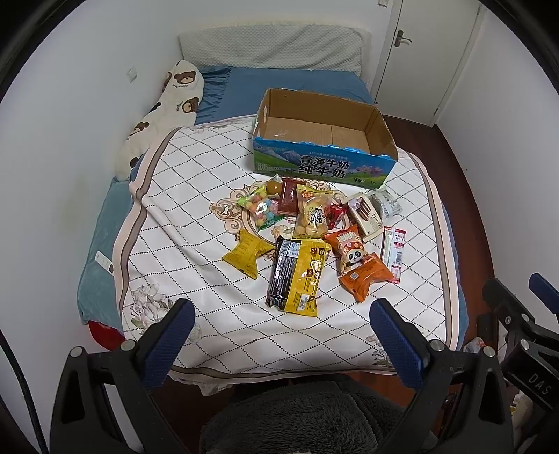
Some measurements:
- What's the spatial distance between the bear-print pillow at pixel [164, 112] and the red-white stick at pixel [394, 250], in meters? No need to be exact. Answer in JSON.
- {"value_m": 1.39}
- What's the depth to the point at [444, 314], in meters? No need to be exact. Answer in JSON.
- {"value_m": 0.39}
- Is the red-white stick at pixel [394, 250] nearer to the camera than the bear-print pillow at pixel [164, 112], or the other way round? Answer in JSON.
- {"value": "red-white stick"}
- If I'm looking through this camera, how far away is the quilted bed cover at pixel [196, 196], in meters? No need to be exact. Answer in JSON.
- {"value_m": 0.49}
- Camera-wise, the point at [242, 346] or the small yellow pack at pixel [246, 253], which is closer? Answer in JSON.
- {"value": "point at [242, 346]"}
- Could you figure out which of the point at [166, 119] and the point at [458, 194] is farther away? Answer in JSON.
- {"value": "point at [458, 194]"}
- Which of the point at [391, 147] and the point at [336, 365] is the camera farther from? Answer in JSON.
- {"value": "point at [391, 147]"}
- Estimate the true distance between the quilted bed cover at pixel [196, 196] and the small yellow pack at pixel [246, 253]. Measure in meters. No need to be exact. Answer in JSON.
- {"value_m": 0.19}
